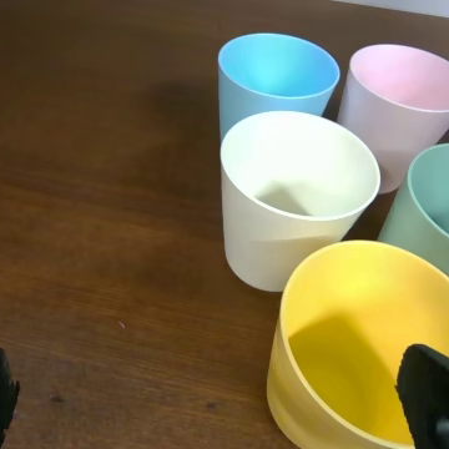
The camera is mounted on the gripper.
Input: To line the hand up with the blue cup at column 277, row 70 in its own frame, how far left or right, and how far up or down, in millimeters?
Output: The alignment correction needed for the blue cup at column 277, row 70 in the gripper frame is 47 millimeters to the right and 45 millimeters up.
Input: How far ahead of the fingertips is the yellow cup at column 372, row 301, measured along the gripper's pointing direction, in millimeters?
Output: Approximately 80 millimeters.
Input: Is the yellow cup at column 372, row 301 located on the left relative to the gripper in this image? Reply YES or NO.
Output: NO
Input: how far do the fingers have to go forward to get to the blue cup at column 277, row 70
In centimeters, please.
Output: That'd be 23.4 centimeters.
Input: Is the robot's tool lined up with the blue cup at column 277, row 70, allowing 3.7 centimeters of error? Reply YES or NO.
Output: NO
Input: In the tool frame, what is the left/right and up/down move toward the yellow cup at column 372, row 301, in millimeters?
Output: It's 74 millimeters to the right and 40 millimeters down.
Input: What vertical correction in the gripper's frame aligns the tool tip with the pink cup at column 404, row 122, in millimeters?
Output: The TCP, moving up or down in the gripper frame to center on the pink cup at column 404, row 122, needs to go 22 millimeters up.
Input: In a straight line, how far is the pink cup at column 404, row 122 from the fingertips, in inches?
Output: About 8.1 inches.
